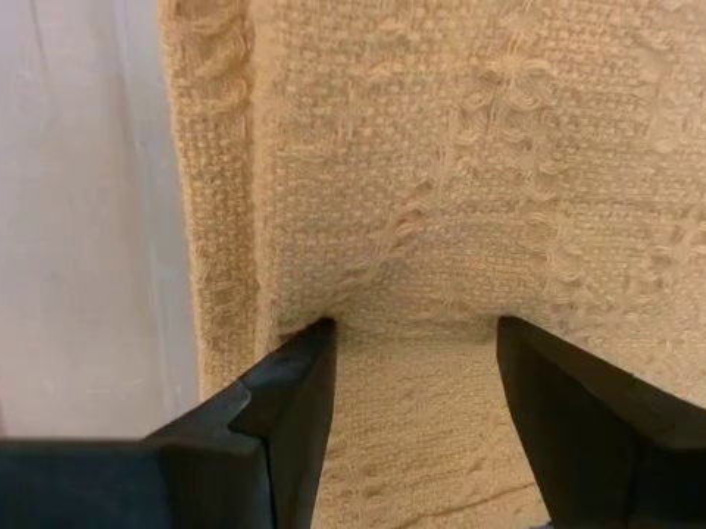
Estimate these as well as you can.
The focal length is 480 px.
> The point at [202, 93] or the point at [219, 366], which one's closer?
point at [202, 93]
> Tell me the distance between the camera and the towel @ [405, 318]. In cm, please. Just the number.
10.9
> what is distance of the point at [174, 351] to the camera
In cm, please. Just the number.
11.9
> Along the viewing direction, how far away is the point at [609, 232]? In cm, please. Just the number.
10.5
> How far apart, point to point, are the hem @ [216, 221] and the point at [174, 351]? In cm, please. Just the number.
4.2
